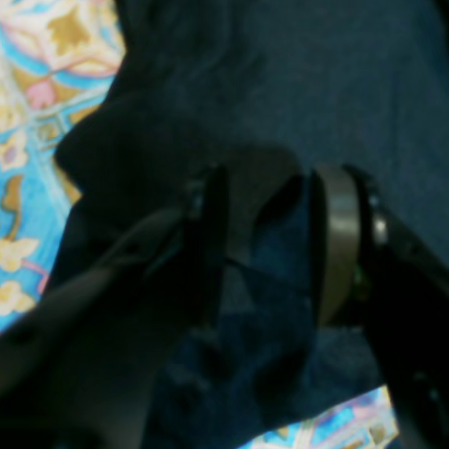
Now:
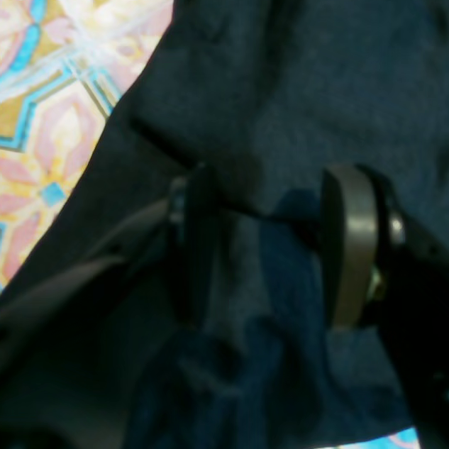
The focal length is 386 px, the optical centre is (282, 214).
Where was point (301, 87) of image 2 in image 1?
[418, 121]
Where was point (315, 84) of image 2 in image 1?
[430, 120]
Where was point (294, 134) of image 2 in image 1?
[406, 161]
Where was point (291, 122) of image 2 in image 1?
[405, 150]
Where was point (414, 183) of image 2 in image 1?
out of view
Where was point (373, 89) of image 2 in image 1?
out of view
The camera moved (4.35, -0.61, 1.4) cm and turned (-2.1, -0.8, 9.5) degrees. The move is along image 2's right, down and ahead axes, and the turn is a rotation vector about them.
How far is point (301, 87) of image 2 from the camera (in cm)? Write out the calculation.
Same point in image 1: (418, 121)
Lens distortion: small
Corrected for the turn = (418, 121) rotated by (2.1, 0.8, -9.5) degrees = (407, 83)
Disparity in x = 407 - 301 = 106 px
Pixels from centre = 407 - 282 = 125 px
Depth = (focal length × move right - pixels from centre × move ahead) / disparity = (386 × 4.35 - 125 × 1.4) / 106 = (1679.1 - 175) / 106 = 1504.1 / 106 = 14.2 cm
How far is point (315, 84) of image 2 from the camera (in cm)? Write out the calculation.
Same point in image 1: (430, 120)
Lens distortion: small
Corrected for the turn = (430, 120) rotated by (2.1, 0.8, -9.5) degrees = (419, 80)
Disparity in x = 419 - 315 = 104 px
Pixels from centre = 419 - 282 = 137 px
Depth = (focal length × move right - pixels from centre × move ahead) / disparity = (386 × 4.35 - 137 × 1.4) / 104 = (1679.1 - 191.8) / 104 = 1487.3 / 104 = 14.3 cm
